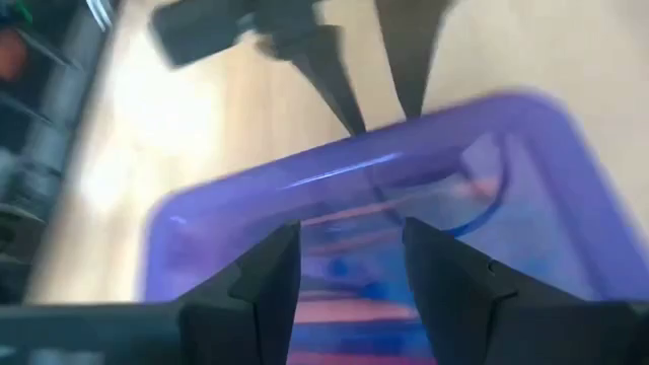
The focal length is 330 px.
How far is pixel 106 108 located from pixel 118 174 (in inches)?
4.26

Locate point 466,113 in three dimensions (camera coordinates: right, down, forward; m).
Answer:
(0.063, -0.031, 0.147)

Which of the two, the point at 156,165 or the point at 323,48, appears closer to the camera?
the point at 323,48

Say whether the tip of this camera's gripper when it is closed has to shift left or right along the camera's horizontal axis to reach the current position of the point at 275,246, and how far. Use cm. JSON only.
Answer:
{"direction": "left", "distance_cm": 2.3}

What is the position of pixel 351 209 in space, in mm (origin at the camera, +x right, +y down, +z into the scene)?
(16, 16, 207)

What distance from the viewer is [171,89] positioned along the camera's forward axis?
13.29 inches

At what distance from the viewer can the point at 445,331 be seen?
0.078m

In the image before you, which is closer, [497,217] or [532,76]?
[497,217]

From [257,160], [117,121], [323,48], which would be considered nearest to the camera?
[323,48]

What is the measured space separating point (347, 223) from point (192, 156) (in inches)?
6.24

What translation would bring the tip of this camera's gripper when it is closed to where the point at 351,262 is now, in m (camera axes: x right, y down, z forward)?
(0.004, 0.028, 0.084)

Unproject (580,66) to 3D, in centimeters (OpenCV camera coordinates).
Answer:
(14.9, -6.8, 19.1)

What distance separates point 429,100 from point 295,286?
0.170m

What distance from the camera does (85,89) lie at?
1.305ft

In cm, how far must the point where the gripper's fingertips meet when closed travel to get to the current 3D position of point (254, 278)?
4.9

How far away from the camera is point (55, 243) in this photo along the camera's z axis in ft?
0.996

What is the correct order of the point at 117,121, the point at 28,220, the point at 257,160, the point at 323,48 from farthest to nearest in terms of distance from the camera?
1. the point at 117,121
2. the point at 28,220
3. the point at 257,160
4. the point at 323,48

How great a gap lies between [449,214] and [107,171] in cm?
31.4

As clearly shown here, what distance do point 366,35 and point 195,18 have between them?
175 mm

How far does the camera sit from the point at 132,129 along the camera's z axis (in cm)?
33.5

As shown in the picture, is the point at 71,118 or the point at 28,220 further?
the point at 71,118

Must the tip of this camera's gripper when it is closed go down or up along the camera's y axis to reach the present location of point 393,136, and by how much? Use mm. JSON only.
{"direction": "up", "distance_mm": 40}

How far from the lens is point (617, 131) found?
171 millimetres

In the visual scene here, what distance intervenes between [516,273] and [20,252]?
1.226ft

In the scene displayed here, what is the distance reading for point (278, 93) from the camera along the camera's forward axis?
0.906 ft

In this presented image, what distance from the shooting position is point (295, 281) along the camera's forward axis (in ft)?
0.310

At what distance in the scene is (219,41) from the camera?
127 mm
